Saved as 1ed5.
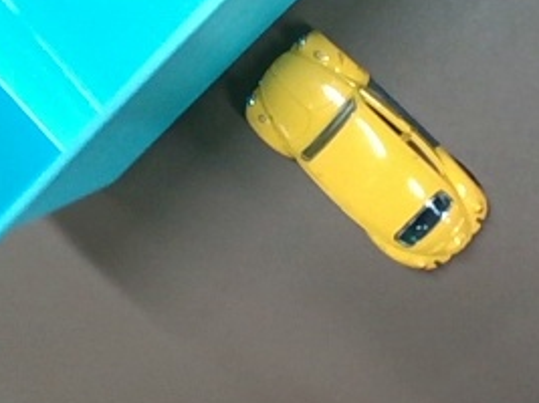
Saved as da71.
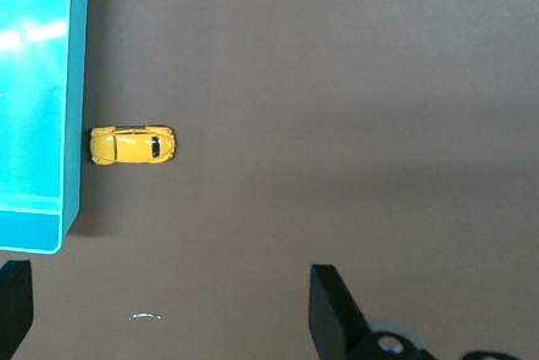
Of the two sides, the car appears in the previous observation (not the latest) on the right.
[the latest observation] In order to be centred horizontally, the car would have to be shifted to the right.
